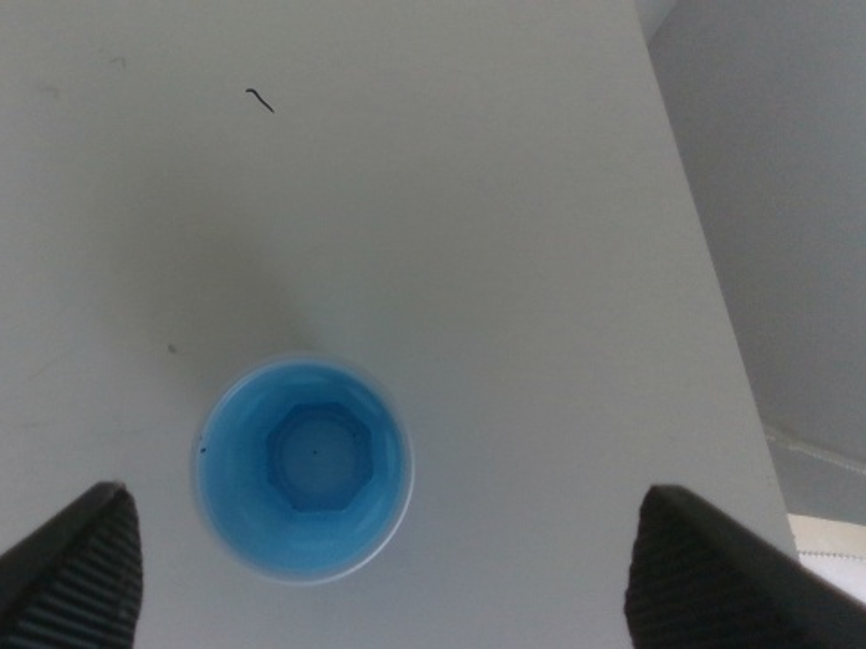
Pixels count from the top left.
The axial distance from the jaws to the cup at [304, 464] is 20 cm.
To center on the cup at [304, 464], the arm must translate left.
